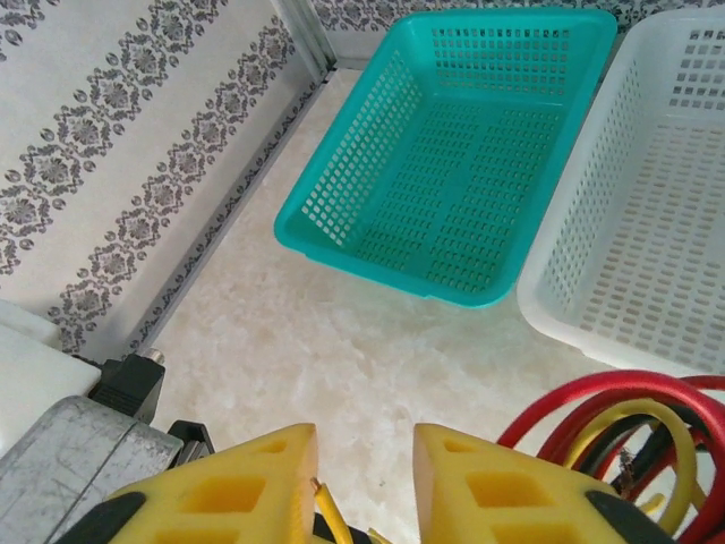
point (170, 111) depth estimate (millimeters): 614
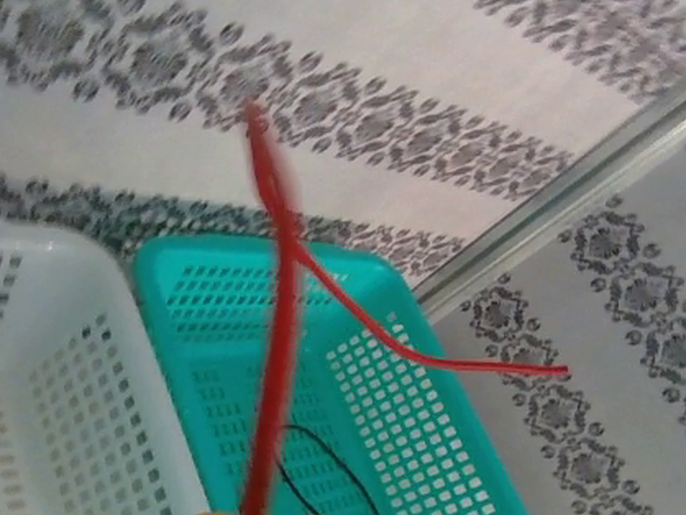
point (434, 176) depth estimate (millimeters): 567
